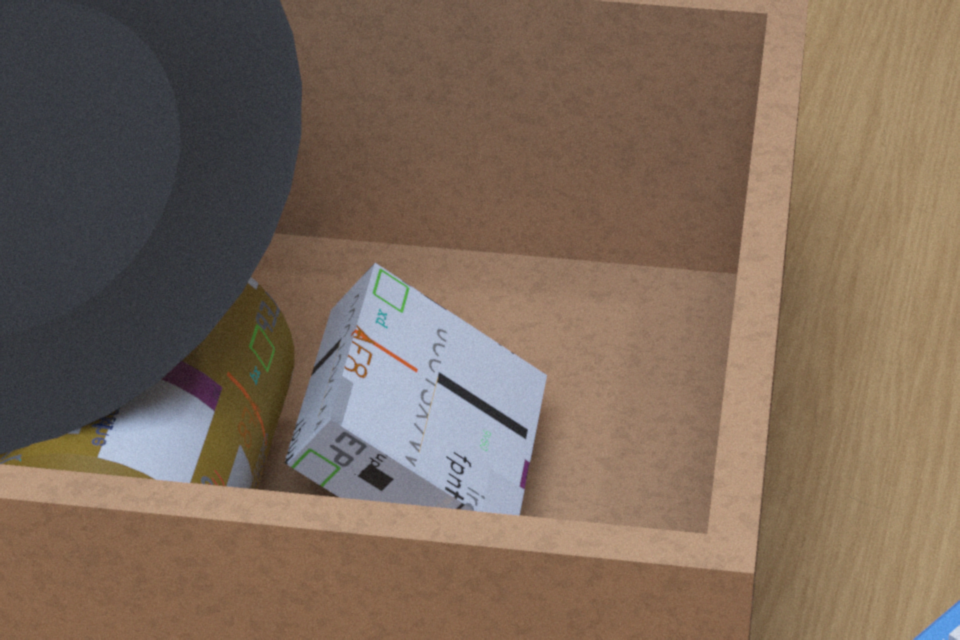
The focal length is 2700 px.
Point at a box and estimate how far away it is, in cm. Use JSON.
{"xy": [415, 405], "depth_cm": 89.3}
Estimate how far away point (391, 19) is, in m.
0.981
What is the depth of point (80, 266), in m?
0.858
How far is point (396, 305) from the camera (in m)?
0.919
